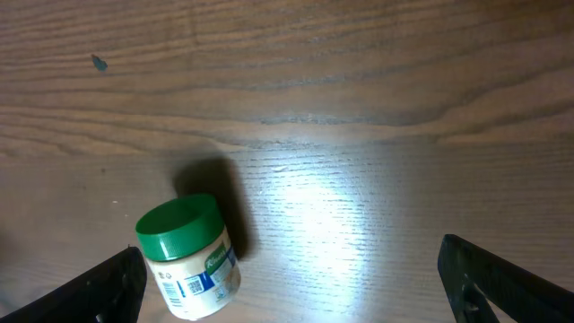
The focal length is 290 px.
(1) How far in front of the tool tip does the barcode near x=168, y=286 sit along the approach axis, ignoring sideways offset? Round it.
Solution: About 9 centimeters
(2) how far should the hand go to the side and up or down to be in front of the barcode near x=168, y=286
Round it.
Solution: Left 9 centimeters and down 11 centimeters
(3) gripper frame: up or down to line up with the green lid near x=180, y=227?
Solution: Down
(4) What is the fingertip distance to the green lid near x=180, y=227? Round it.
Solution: About 14 centimeters
